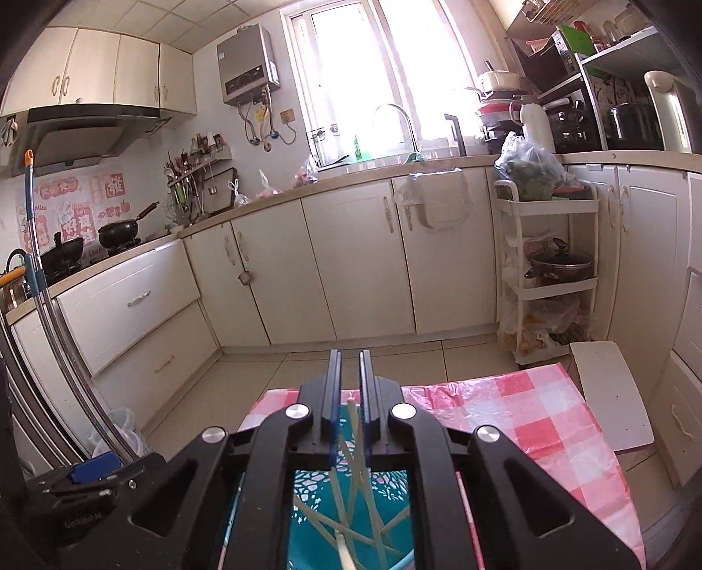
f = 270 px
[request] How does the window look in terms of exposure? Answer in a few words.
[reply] Bright and overexposed
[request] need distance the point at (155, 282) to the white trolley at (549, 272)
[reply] Measured point to point, the point at (155, 282) and the white trolley at (549, 272) are 1.593 m apart.
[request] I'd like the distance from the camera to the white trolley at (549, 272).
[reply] Looking through the camera, the white trolley at (549, 272) is about 0.721 m away.
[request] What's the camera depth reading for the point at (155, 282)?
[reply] The range from the camera to the point at (155, 282) is 1.014 m.
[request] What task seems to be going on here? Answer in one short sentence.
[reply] A gripper seems to be handling pale sticks at a teal basket.
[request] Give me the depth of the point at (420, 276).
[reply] Relative to the camera, the point at (420, 276) sits at a depth of 1.064 m.
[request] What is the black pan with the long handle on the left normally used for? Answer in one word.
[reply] Cooking
